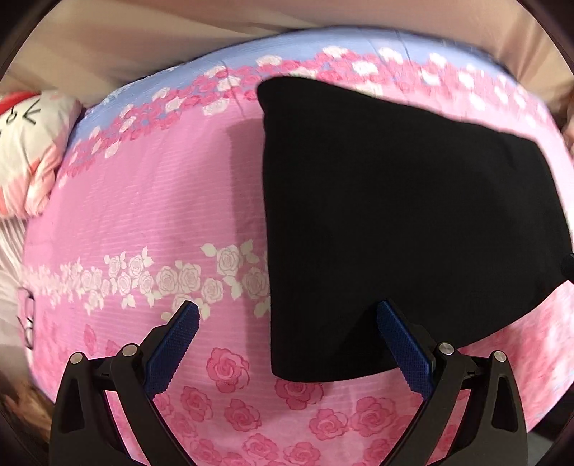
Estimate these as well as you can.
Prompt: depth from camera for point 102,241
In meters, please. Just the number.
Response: 0.198

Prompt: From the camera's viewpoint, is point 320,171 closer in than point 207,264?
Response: yes

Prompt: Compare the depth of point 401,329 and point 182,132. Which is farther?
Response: point 182,132

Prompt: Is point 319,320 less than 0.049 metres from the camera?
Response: no

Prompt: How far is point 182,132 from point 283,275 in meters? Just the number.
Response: 0.221

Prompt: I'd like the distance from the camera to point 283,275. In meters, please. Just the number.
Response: 0.126

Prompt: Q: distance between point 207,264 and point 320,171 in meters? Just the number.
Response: 0.113

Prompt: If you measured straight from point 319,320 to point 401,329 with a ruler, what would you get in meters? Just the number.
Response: 0.046

